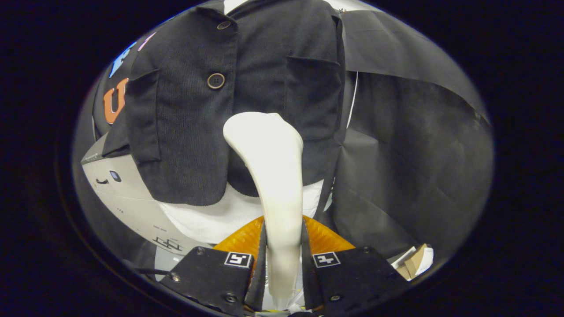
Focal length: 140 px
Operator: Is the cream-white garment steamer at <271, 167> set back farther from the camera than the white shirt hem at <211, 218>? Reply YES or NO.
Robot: NO.
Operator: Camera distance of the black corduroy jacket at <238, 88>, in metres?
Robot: It's about 0.151 m away.
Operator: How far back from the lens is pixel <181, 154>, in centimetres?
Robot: Maybe 15.0 cm.
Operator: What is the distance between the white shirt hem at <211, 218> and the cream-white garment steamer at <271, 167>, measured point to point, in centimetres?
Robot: Estimated: 18.7 cm.
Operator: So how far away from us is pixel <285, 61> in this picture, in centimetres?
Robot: Approximately 14.9 cm.
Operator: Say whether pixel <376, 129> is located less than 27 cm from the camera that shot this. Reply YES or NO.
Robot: NO.
